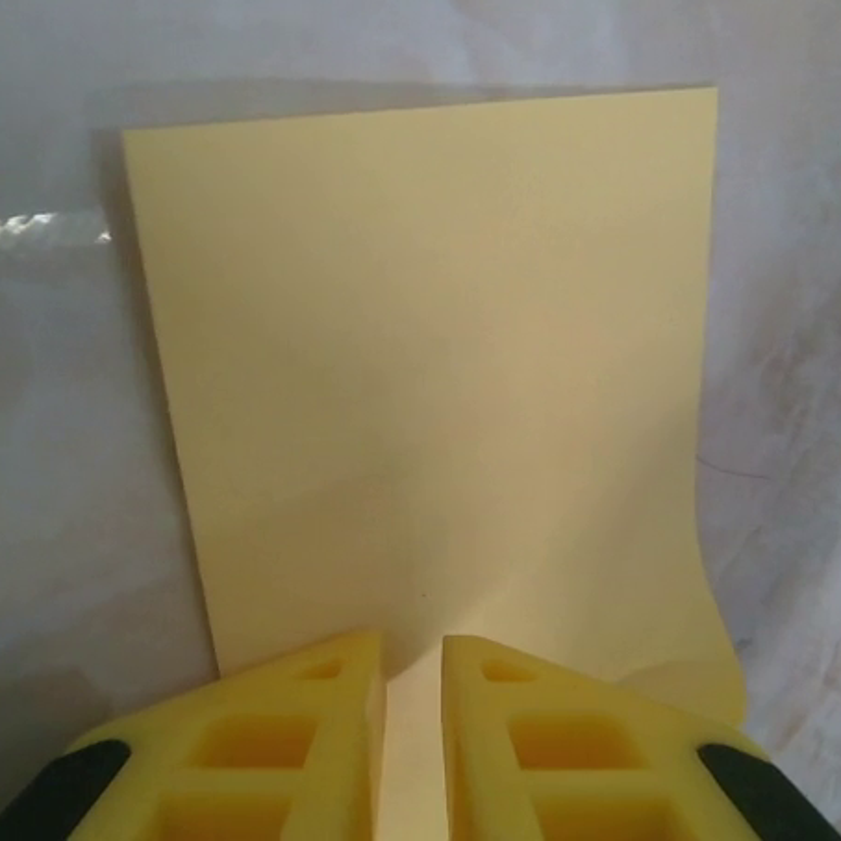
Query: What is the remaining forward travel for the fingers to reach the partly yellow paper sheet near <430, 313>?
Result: about 1.4 cm
